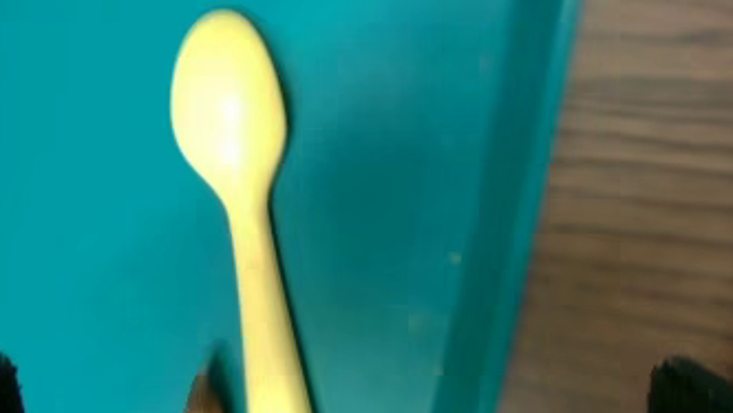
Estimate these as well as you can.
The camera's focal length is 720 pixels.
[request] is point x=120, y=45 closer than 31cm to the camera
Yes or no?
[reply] yes
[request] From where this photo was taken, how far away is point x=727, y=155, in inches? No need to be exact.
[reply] about 8in
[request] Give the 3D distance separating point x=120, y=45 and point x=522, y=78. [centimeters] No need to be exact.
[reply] about 12cm
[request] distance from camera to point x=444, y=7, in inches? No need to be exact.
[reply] about 8in
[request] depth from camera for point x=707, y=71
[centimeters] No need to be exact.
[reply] about 19cm
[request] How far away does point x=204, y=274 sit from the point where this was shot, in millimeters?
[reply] about 226mm
